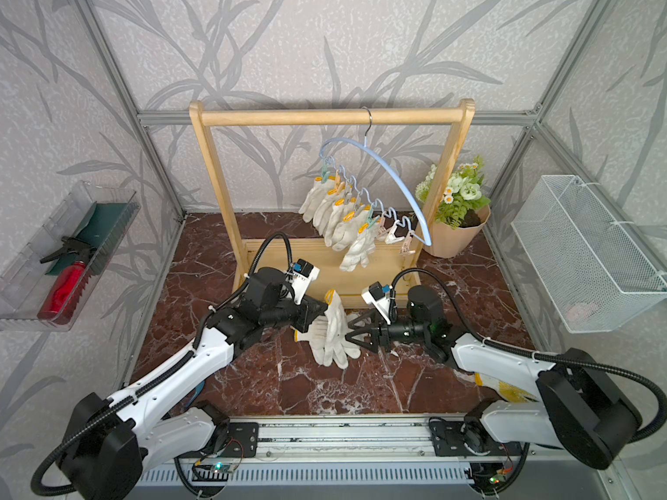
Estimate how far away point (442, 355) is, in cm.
64.4
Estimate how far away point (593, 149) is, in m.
0.799
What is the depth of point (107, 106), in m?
0.859
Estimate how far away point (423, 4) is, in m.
0.764
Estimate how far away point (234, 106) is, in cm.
95.4
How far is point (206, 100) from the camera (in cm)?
93.9
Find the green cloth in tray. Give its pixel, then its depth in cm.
(97, 230), 73.8 cm
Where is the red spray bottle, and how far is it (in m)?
(60, 303), 0.571 m
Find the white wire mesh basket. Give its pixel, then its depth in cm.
(601, 282), 62.6 cm
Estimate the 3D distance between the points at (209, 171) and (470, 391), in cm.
83.7
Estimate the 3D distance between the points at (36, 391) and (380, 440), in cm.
74.6
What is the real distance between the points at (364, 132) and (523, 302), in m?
0.752
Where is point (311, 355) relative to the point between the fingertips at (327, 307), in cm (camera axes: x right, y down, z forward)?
-4.0, 15.4, 11.4
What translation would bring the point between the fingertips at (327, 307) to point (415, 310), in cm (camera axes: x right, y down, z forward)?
18.5, -1.2, -8.0
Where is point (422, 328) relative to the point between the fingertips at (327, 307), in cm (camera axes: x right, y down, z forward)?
19.9, 2.6, -8.1
